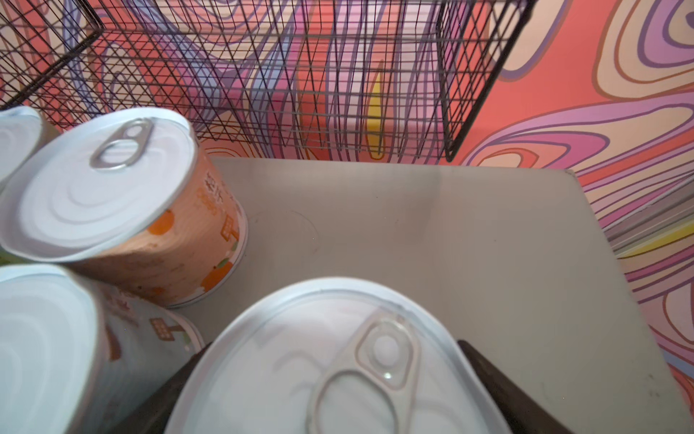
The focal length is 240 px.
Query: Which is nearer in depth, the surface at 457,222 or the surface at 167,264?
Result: The surface at 167,264.
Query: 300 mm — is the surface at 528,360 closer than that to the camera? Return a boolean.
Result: True
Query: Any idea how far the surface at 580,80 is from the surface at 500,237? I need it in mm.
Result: Around 280 mm.
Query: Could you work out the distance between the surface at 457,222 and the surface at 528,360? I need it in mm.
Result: Around 68 mm.
